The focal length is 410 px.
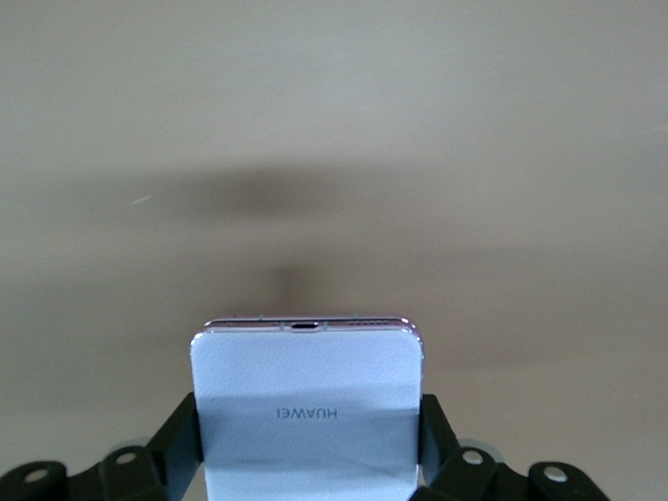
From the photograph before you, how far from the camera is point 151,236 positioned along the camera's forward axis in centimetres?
24.8

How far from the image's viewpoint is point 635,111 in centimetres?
25.1

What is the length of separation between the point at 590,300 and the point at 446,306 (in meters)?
0.106

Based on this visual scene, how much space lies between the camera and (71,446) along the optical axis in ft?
0.934

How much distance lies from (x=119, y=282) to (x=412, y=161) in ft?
0.652

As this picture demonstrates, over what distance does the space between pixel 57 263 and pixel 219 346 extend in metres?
0.178

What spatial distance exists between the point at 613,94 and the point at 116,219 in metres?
0.313

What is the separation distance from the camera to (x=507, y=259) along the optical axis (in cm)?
27.2

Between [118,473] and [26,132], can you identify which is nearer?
[118,473]

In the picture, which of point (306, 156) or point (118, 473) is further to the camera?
point (306, 156)

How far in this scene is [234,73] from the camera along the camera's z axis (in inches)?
8.88

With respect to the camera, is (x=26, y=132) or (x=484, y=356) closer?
(x=26, y=132)

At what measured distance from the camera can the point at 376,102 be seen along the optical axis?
0.236 m

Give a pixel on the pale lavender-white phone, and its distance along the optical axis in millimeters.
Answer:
[309,408], 137 millimeters

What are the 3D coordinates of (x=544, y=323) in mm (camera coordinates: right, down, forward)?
(149, 49, 289)

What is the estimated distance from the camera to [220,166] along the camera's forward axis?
0.239 m

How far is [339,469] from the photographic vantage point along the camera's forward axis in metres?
0.141

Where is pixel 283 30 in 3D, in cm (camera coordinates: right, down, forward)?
(-3.0, -12.4, 22.1)
